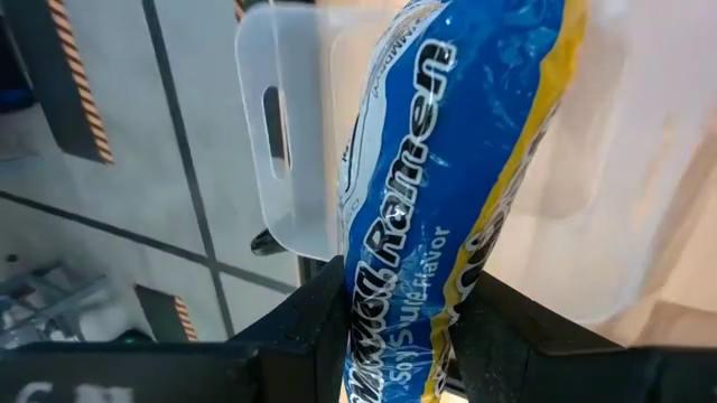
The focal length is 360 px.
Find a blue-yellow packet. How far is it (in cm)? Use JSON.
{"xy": [474, 57], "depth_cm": 5.5}
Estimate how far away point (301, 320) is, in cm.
6.5
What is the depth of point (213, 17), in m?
1.214
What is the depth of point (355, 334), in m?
0.086
